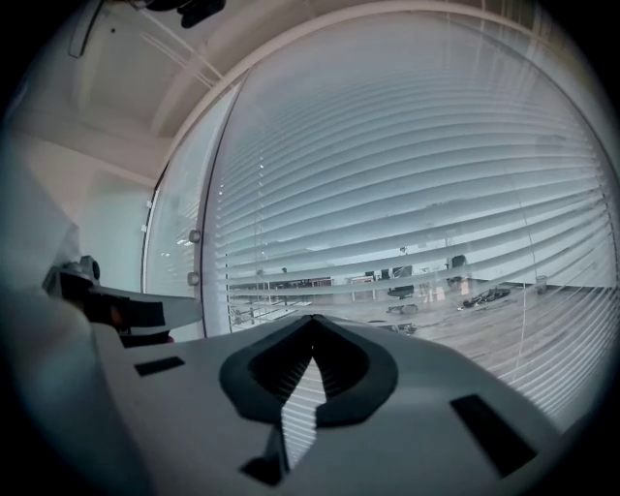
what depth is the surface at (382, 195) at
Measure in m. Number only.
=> 0.16
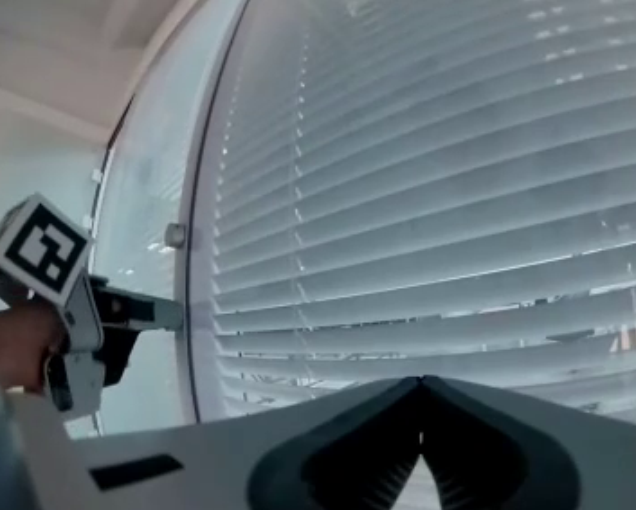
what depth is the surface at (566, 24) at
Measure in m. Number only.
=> 0.10
